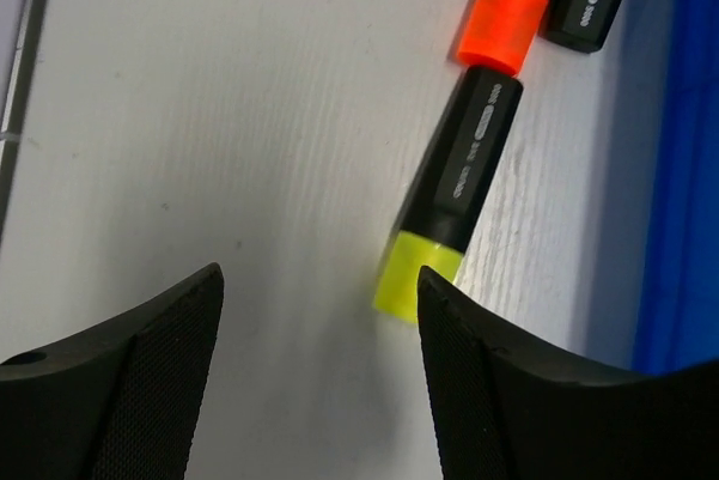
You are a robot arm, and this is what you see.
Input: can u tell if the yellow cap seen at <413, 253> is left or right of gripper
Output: right
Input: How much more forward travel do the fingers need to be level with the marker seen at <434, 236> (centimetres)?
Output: roughly 2.8 centimetres
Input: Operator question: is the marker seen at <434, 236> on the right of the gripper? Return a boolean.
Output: true
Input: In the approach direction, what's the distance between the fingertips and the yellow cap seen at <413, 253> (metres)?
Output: roughly 0.024 metres
